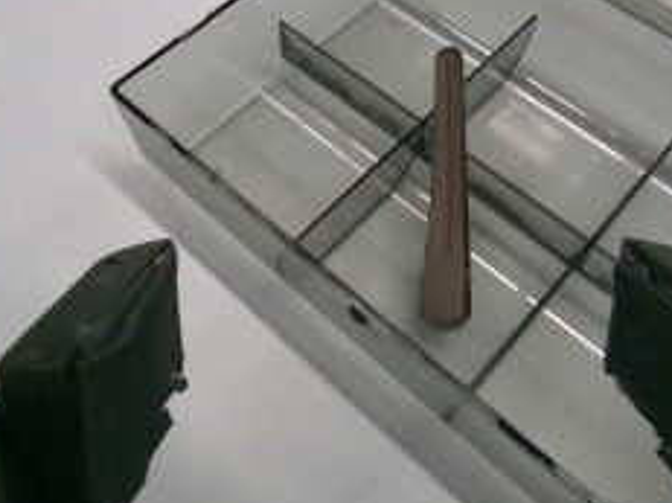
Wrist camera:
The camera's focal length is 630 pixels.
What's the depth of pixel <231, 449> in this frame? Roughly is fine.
7 inches.
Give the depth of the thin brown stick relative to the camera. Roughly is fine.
7 inches.
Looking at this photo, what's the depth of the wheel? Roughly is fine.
No wheel in this image.
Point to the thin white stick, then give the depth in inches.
No thin white stick in this image.
